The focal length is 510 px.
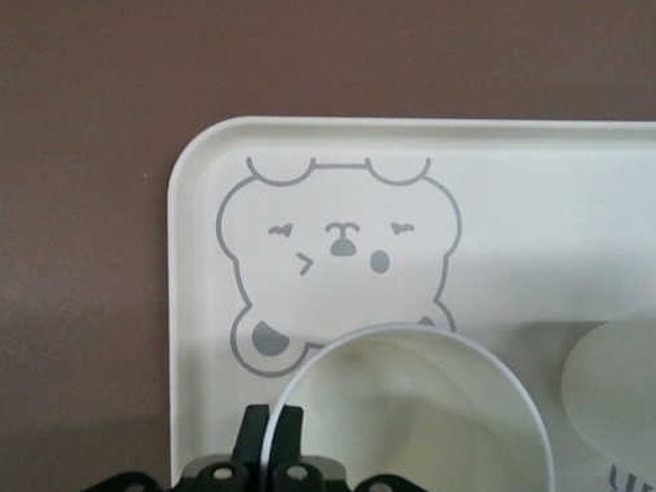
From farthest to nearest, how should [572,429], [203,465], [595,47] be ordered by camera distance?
1. [595,47]
2. [572,429]
3. [203,465]

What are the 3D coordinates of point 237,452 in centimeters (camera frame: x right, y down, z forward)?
(-2.4, 5.4, 12.9)

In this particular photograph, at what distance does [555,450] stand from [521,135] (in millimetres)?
137

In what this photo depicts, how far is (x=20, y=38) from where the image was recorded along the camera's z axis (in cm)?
20.5

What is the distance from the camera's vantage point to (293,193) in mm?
212

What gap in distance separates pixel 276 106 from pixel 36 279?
0.122m

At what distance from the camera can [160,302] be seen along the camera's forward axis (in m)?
0.203

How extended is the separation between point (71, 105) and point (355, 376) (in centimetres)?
16.1

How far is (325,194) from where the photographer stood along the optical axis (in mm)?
214

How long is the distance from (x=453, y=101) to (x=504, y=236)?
6.4 centimetres

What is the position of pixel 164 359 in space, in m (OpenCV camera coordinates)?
(-0.066, 0.046, 0.201)

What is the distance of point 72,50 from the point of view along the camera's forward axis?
208 millimetres

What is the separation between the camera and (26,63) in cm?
20.5

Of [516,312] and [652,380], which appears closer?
[652,380]

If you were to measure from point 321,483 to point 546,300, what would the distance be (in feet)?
0.493

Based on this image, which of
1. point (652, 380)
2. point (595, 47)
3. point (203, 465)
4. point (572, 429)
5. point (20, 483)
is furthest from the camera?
point (595, 47)

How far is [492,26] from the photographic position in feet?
0.772

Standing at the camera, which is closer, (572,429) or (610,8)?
(572,429)

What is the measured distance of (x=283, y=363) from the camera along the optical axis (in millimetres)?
205

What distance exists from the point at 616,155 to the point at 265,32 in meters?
0.166

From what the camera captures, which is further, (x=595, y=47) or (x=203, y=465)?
(x=595, y=47)

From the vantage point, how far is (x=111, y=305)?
0.200m

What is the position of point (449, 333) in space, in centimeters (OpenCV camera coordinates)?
(3.5, 2.6, 14.9)
